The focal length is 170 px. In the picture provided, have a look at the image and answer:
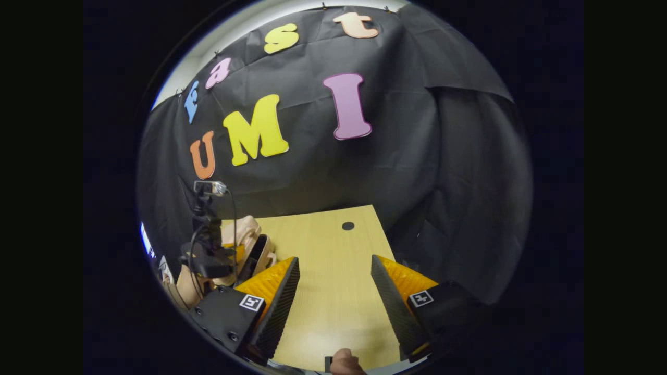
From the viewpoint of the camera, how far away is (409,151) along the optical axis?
2.341 feet

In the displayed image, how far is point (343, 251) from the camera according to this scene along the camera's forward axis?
0.623m

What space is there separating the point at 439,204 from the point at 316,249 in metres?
0.703

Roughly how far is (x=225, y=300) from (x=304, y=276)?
1.731 feet

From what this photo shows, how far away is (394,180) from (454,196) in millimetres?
331

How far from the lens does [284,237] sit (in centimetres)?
75.5

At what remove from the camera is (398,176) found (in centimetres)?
77.8

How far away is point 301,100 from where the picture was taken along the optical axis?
0.594 metres

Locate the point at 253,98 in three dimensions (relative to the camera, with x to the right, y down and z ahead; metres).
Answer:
(-0.355, -0.543, 0.583)

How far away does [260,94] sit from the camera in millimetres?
574

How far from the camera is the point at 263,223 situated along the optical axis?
895 millimetres

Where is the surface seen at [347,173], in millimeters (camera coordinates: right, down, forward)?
(75, -153, 770)

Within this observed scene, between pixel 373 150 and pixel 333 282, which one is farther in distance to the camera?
pixel 373 150

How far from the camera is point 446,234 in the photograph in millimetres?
789

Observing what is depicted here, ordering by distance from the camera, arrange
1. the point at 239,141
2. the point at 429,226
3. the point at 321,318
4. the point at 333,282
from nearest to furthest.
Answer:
the point at 321,318
the point at 333,282
the point at 239,141
the point at 429,226

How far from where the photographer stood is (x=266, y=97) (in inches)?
22.92

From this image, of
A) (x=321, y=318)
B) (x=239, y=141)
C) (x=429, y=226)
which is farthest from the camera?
(x=429, y=226)

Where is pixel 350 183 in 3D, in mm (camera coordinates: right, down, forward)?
(92, -105, 795)

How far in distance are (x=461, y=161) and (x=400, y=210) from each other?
1.441 feet

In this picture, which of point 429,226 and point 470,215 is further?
point 429,226

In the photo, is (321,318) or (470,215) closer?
(321,318)

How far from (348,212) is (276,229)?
14.67 inches

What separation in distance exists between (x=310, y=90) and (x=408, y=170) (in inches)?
23.78
